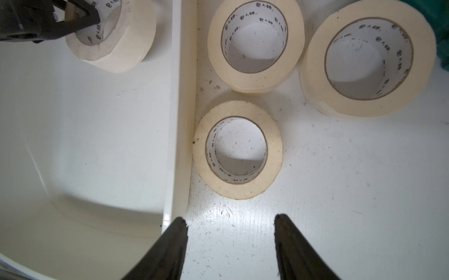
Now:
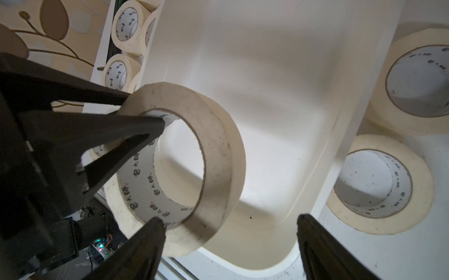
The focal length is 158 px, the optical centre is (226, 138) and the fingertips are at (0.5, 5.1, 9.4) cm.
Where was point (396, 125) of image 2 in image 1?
[241, 87]
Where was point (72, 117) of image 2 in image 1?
out of view
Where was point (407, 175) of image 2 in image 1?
[263, 131]
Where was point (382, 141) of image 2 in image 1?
[234, 106]
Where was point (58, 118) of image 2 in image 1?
out of view
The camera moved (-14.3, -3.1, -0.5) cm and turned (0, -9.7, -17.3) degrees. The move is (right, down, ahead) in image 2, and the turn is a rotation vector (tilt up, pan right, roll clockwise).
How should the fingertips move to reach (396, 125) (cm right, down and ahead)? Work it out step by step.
Match in image 1: (241, 87)
Lens distortion: small
Without the rotation = (241, 87) rotated by (0, 9.7, 17.3) degrees = (284, 96)
Shift in x = 284 - 396 = -112 px
Pixels from centre = 284 - 226 = 58 px
Depth = (focal length * move right - pixels from centre * move ahead) / shift = (158 * (-14.3) - 58 * (-0.5)) / (-112) = (-2259.4 - (-29)) / (-112) = -2230.4 / (-112) = 19.9 cm
Right of the camera ≈ 21.6 cm
Down from the camera ≈ -1.5 cm
From the fingertips = (right, down, depth) - fingertips = (21.6, -1.5, 19.9) - (0.5, 5.1, 9.4) = (21.1, -6.6, 10.5) cm
Would closing now pinch that exact spot? no
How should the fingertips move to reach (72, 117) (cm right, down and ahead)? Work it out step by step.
Match in image 1: out of view, so can't triangulate
Estimated depth ≈ 8.3 cm
Right of the camera = (x - centre x) * depth / focal length = (72 - 226) * 8.3 / 158 = -8.1 cm
Down from the camera = (y - centre y) * depth / focal length = (117 - 138) * 8.3 / 158 = -1.1 cm
From the fingertips = (right, down, depth) - fingertips = (-8.1, -1.1, 8.3) - (0.5, 5.1, 9.4) = (-8.6, -6.2, -1.1) cm
Would closing now pinch that exact spot? no
